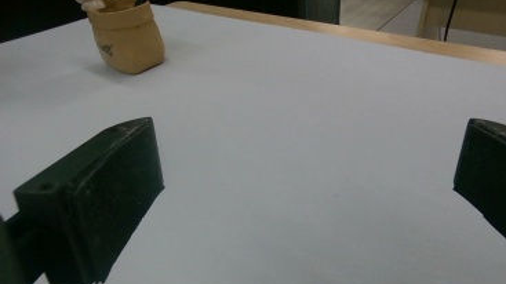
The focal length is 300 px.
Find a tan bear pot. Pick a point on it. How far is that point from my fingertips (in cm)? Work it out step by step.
Where the fingertips would meet: pixel (315, 155), depth: about 11.2 cm
Tan bear pot: pixel (127, 33), depth: about 34.8 cm
Ahead = object depth - fingertip depth = 34.8 - 11.2 = 23.6 cm
Right of the fingertips: about -20.1 cm
Down from the fingertips: about -12.8 cm
Straight-line distance = sqrt(ahead^2 + right^2 + down^2) = sqrt(23.6^2 + (-20.1)^2 + (-12.8)^2) = 33.5 cm
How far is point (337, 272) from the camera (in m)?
0.170
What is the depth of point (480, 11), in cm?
131.0
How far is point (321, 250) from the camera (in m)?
0.182
